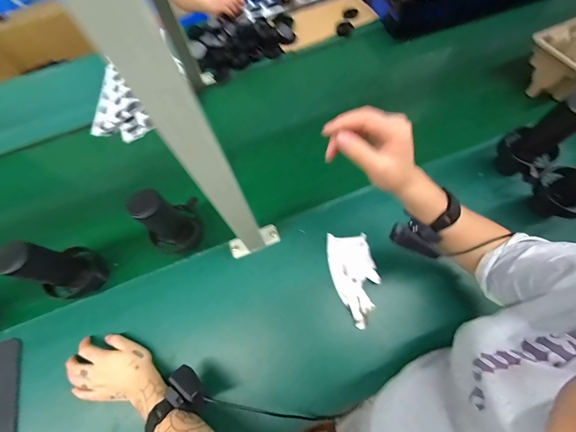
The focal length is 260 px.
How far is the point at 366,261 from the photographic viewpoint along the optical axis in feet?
1.62

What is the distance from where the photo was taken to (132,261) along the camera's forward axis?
80.1cm

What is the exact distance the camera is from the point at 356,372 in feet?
1.44

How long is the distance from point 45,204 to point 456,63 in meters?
1.23

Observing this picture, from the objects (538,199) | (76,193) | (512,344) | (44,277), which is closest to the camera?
(512,344)

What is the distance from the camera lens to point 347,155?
282 millimetres

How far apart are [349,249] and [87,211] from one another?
0.75 metres

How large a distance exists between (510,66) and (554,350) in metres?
0.75

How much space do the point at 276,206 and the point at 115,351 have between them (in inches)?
23.85

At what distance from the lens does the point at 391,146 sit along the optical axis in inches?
10.68

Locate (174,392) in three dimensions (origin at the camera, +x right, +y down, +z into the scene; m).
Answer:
(-0.164, 0.254, 0.369)

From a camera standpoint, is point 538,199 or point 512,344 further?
point 538,199

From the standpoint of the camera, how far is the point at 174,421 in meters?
0.34

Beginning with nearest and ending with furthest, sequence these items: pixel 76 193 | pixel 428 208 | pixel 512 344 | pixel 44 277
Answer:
1. pixel 512 344
2. pixel 428 208
3. pixel 44 277
4. pixel 76 193

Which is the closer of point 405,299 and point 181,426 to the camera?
point 181,426

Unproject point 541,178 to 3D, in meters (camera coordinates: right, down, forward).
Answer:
(0.474, -0.070, 0.479)

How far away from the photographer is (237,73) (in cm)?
76.7

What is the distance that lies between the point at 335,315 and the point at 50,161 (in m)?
0.84

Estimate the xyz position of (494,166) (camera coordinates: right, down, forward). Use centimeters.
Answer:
(45.1, -10.8, 56.0)

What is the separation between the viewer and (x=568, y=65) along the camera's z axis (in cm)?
54.2

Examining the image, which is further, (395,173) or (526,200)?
(526,200)

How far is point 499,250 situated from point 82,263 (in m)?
0.70

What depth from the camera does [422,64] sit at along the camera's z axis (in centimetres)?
82.7
